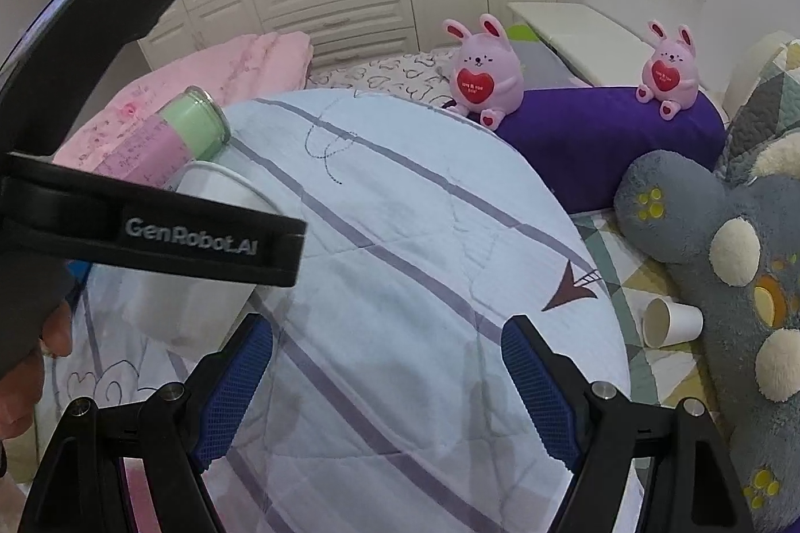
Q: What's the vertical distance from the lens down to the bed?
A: 14.9 cm
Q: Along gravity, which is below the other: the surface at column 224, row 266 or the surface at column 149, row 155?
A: The surface at column 149, row 155
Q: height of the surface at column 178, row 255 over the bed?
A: 9.8 cm
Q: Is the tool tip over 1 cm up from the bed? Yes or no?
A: Yes
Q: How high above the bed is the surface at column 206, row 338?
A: 1.9 cm
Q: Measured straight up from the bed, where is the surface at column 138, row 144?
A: 5.9 cm
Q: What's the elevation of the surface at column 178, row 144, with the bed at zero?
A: 3.9 cm
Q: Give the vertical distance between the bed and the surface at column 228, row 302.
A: 2.1 cm
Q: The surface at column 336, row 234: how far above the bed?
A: 0.0 cm
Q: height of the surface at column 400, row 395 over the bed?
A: 0.0 cm
